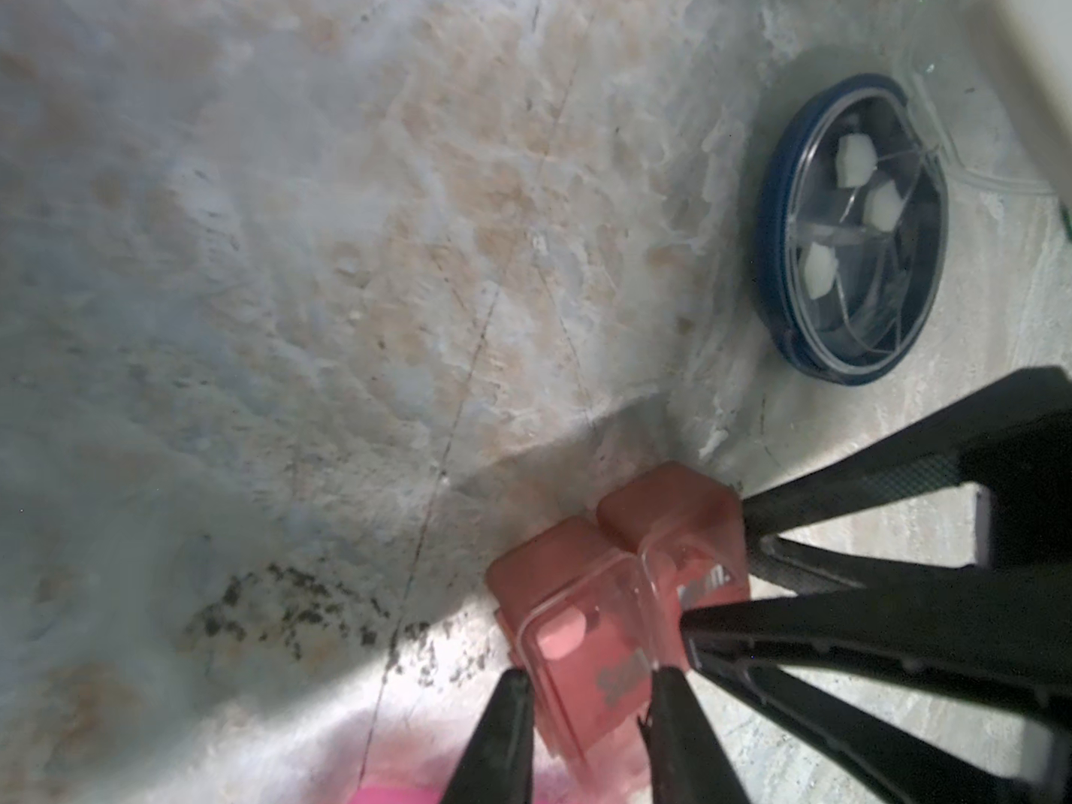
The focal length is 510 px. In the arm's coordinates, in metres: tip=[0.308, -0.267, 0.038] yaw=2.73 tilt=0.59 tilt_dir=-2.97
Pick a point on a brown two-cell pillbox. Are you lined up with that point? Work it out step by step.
Brown two-cell pillbox: at (581, 665)
Going straight down, the gripper lands at: (568, 650)
Gap right in the picture ≈ 0.003 m
Gap up in the picture ≈ -0.004 m
Picture right, in the arm's axes = (cos(yaw), sin(yaw)) = (cos(2.73), sin(2.73)) = (-0.916, 0.400)
Picture up, in the arm's axes = (-sin(yaw), cos(yaw)) = (-0.400, -0.916)
Move = gap right * picture right + gap up * picture up = 0.003 * (-0.916, 0.400) + (-0.004) * (-0.400, -0.916) = (-0.001, 0.005) m
Target = tip + move = (0.308, -0.267) + (-0.001, 0.005) = (0.307, -0.262) m
Distance to move = sqrt((-0.001)^2 + 0.005^2) = 0.005 m
Lined up (within 0.02 m)? 0.005 < 0.02, so yes
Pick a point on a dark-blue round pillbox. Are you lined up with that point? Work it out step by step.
Dark-blue round pillbox: at (853, 229)
Going straight down, the gripper lands at: (568, 650)
Gap right in the picture ≈ 0.093 m
Gap up in the picture ≈ 0.085 m
Picture right, in the arm's axes = (cos(yaw), sin(yaw)) = (cos(2.73), sin(2.73)) = (-0.916, 0.400)
Picture up, in the arm's axes = (-sin(yaw), cos(yaw)) = (-0.400, -0.916)
Move = gap right * picture right + gap up * picture up = 0.093 * (-0.916, 0.400) + 0.085 * (-0.400, -0.916) = (-0.119, -0.041) m
Target = tip + move = (0.308, -0.267) + (-0.119, -0.041) = (0.189, -0.308) m
Distance to move = sqrt((-0.119)^2 + (-0.041)^2) = 0.126 m
Lined up (within 0.02 m)? 0.126 >= 0.02, so no
